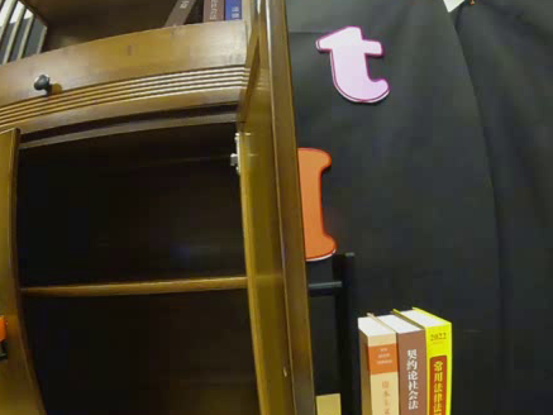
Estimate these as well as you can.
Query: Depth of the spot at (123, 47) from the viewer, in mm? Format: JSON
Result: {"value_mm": 521}
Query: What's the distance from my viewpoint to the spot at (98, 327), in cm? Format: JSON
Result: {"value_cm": 80.9}
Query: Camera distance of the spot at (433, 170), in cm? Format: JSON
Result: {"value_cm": 108.3}
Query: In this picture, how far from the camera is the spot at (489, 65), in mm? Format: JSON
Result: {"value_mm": 1088}
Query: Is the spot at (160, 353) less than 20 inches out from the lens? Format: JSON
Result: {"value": false}
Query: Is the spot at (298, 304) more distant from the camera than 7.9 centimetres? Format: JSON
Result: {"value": true}
